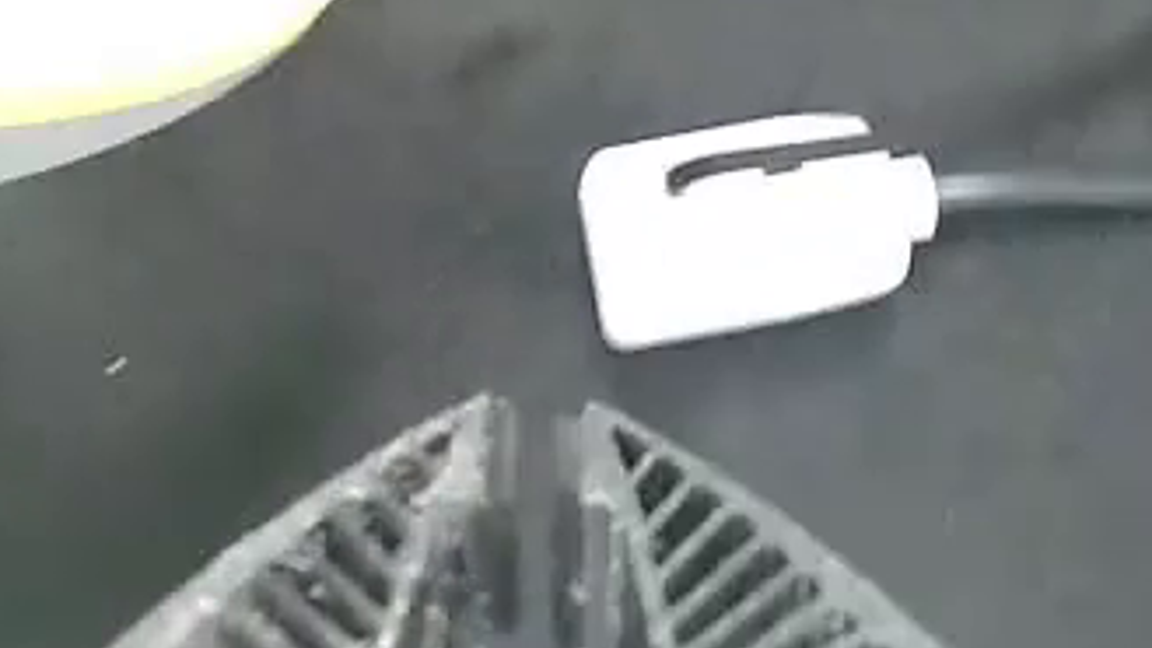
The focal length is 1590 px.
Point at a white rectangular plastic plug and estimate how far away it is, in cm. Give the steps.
Pixel: (751, 222)
Edge pixels: (591, 253), (932, 193)
Apparent size = sqrt((932 - 591)^2 + (253 - 193)^2) = 346 px
True size: about 5.7 cm
Depth = focal length * true size / apparent size = 1590 * 5.7 / 346 = 26.2 cm
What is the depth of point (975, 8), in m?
0.28
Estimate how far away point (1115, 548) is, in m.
0.26
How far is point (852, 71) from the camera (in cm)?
27.3
